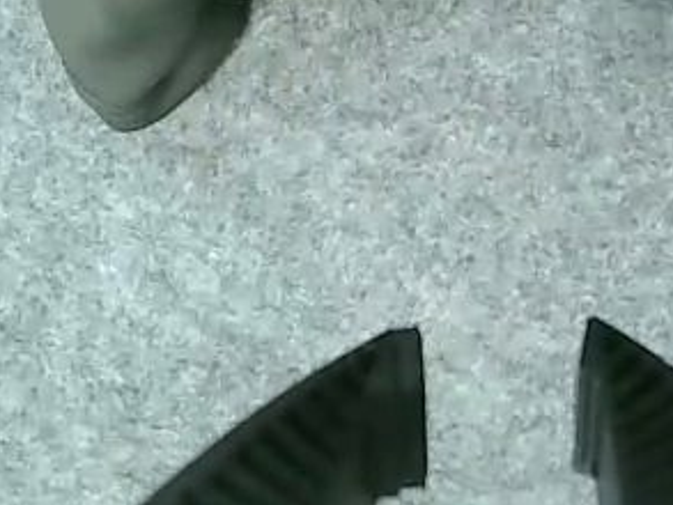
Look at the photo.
Camera-wise, the spot at (274, 329) or the spot at (573, 44), which is closer?
Answer: spot at (573, 44)
Range to the spot at (632, 253) (cm)? Digits only.
Answer: 21.1
From the camera's point of view, is the spot at (630, 5) more than 8 cm away? Write 1 for yes and 0 for no.
Answer: 1
How far is the spot at (178, 320) to the spot at (573, 44) (cm)? Digits only.
Answer: 10.5
How far is the spot at (210, 221) to the spot at (274, 329) (cm)? Digits only.
Answer: 2.8
Calculate the distance from the spot at (632, 253) to the spot at (630, 5). [cm] Digits only.
Answer: 5.1
Distance of the spot at (178, 320) from camera < 10 cm? Write 1 for yes and 0 for no.
Answer: 0
